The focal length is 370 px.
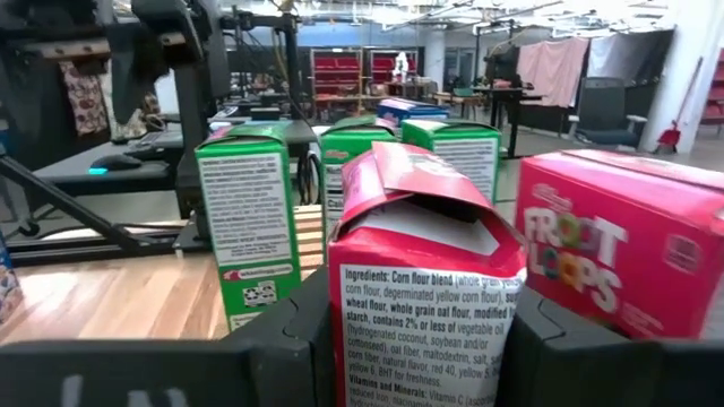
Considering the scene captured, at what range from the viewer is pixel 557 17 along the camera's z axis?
14.579 feet

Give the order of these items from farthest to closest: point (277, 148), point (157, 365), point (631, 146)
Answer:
point (631, 146) → point (277, 148) → point (157, 365)

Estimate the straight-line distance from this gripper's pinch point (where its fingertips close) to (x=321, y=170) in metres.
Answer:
0.10

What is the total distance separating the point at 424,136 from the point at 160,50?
25.6cm

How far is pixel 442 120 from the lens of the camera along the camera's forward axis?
22.8cm

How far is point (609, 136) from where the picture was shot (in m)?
3.53

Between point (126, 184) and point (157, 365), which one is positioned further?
point (126, 184)

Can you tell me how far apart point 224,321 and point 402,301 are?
20.31 inches

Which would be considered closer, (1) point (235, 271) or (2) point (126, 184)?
(1) point (235, 271)

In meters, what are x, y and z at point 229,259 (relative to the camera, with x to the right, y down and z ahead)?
(-0.069, 0.027, 0.184)

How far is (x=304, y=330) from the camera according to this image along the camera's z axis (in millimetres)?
65

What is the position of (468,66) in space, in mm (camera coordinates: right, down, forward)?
(1314, -1780, 4653)

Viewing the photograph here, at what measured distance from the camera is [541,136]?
4.08m

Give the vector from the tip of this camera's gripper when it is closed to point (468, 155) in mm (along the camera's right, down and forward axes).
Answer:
(48, -47, 101)

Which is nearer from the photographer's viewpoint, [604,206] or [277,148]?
[604,206]

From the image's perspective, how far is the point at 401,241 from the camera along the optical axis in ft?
0.23

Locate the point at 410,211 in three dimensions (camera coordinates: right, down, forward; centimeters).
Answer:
(1.0, 0.1, 8.1)

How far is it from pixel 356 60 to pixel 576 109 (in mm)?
2530

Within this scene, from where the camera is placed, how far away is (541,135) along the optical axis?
13.433ft

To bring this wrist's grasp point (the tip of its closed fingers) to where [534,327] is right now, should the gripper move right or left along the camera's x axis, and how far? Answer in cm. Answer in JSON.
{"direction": "right", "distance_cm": 1.9}

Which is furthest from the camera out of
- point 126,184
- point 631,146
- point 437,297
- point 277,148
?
point 631,146

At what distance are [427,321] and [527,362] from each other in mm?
20

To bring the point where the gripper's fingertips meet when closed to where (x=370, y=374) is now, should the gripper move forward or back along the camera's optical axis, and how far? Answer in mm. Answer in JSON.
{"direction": "back", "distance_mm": 34}

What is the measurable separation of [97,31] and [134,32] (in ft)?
0.09

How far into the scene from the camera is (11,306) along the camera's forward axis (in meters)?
0.53

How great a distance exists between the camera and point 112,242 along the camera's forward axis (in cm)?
68.8

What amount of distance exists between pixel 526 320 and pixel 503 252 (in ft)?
0.04
